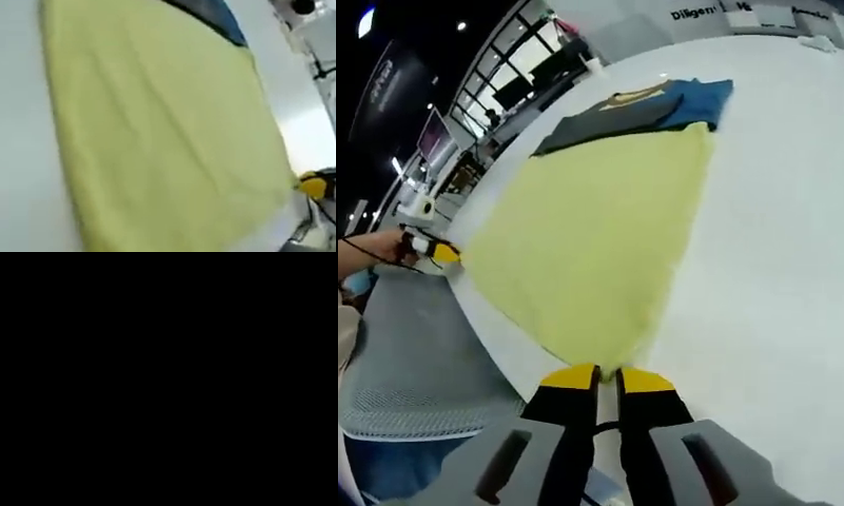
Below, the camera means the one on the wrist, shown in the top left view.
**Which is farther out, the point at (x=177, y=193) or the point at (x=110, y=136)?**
the point at (x=177, y=193)

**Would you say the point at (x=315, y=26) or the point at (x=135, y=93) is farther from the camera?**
the point at (x=315, y=26)

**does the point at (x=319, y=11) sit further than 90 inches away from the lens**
yes

